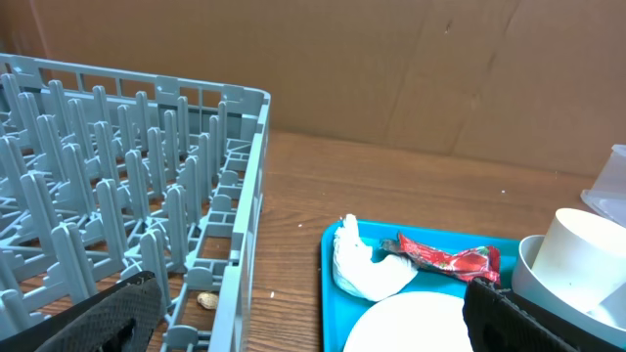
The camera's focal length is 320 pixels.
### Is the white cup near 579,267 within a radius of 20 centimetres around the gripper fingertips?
No

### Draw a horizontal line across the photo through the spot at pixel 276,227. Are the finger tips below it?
Yes

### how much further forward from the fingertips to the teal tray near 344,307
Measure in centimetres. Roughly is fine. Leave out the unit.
14

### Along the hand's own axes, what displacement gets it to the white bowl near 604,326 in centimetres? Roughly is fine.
right 23; down 15; forward 10

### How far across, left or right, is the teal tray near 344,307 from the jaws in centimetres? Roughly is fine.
right 3

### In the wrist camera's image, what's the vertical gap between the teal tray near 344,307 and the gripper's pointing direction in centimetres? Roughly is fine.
down 16

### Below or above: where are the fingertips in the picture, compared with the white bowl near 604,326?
Above

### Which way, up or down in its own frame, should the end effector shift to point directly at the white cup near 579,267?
down

